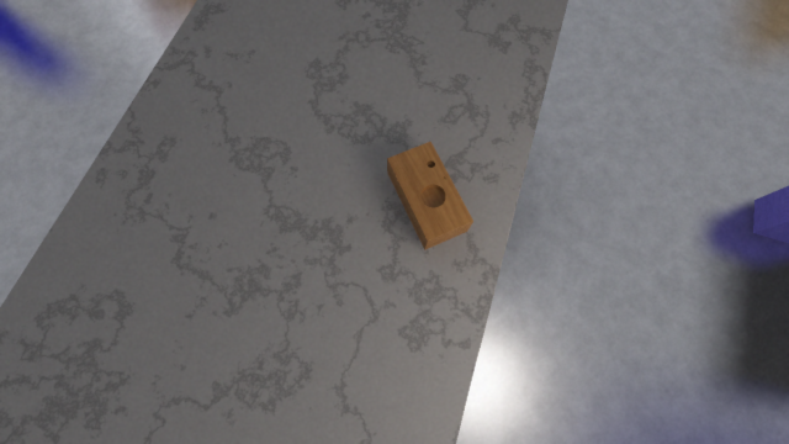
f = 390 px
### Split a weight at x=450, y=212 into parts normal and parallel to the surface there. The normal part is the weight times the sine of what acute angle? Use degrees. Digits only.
90

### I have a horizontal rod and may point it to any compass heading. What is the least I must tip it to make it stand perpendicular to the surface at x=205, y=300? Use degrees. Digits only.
90

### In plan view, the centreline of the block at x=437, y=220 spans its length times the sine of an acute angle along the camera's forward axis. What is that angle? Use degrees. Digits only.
66

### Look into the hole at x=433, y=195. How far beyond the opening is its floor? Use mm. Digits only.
15

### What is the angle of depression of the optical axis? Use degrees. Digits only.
72

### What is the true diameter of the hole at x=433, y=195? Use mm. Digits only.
41

